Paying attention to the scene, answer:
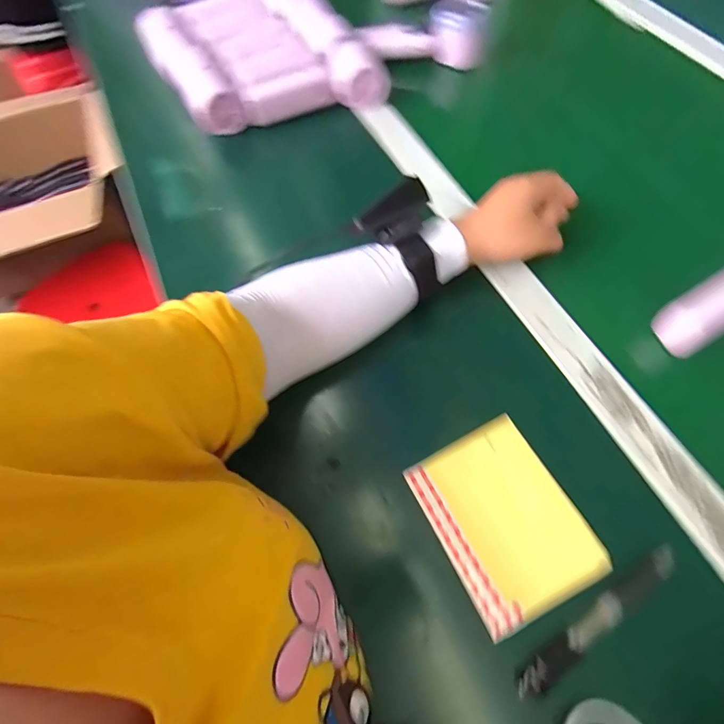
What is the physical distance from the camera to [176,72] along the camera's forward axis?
0.629 metres

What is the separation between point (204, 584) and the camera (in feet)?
0.636

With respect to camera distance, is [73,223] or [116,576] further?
[73,223]

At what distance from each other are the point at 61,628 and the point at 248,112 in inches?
21.43

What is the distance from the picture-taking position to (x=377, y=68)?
0.492 m

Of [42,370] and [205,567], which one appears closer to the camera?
[42,370]

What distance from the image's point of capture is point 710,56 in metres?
0.556

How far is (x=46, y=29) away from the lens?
103.4cm

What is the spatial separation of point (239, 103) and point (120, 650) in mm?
542

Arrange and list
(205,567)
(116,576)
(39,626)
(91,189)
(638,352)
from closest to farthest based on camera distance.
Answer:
(39,626) → (116,576) → (205,567) → (638,352) → (91,189)

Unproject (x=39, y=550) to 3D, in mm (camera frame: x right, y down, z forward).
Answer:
(-121, 71, 155)

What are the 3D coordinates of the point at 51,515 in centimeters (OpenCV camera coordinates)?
(-12.1, 6.0, 16.2)

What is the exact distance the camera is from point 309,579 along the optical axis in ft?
0.786

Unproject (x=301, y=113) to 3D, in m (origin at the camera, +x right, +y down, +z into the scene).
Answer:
(-0.078, -0.318, 0.531)

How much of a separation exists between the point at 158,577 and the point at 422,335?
30.6 cm

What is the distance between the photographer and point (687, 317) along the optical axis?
13.65 inches

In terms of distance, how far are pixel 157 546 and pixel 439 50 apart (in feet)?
2.144

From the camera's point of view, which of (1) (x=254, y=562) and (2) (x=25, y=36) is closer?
(1) (x=254, y=562)

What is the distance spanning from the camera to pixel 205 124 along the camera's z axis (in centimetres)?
51.0

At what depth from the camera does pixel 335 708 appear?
221 mm

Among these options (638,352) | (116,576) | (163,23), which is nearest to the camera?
(116,576)

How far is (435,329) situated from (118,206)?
2.498ft

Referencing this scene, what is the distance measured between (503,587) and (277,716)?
17.1 cm
